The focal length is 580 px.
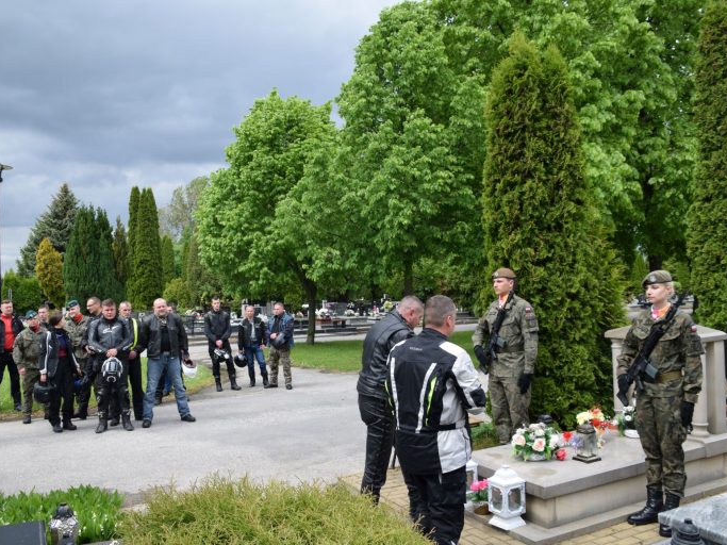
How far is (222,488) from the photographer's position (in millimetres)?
3886

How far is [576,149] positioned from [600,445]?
4.11 m

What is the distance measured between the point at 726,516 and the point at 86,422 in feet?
34.5

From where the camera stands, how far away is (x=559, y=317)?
7853 mm

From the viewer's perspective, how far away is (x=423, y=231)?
750 inches

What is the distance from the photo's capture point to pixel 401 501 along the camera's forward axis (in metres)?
5.91

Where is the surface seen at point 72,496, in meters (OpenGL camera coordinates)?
(-2.45, -1.89, -4.88)

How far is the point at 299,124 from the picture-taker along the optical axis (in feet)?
88.3

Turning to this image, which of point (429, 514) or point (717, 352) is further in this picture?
point (717, 352)

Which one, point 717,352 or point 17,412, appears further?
point 17,412

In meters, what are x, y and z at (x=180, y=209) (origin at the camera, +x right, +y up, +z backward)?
(-24.84, 8.59, -78.73)

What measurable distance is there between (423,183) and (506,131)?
9.60 meters

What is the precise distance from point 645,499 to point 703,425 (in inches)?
47.5

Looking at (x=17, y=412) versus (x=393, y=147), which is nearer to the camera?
(x=17, y=412)

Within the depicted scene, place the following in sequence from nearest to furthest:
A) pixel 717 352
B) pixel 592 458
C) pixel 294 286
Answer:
pixel 592 458, pixel 717 352, pixel 294 286

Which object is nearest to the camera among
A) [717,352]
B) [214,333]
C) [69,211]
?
[717,352]

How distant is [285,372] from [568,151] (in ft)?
27.9

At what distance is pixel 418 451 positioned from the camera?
14.2 feet

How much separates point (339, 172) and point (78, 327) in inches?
451

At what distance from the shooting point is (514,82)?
8.41 m

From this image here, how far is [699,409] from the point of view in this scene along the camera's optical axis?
648 centimetres

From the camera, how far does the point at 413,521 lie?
4.68 m

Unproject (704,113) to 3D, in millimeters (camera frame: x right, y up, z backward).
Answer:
(7273, 3398, -12546)
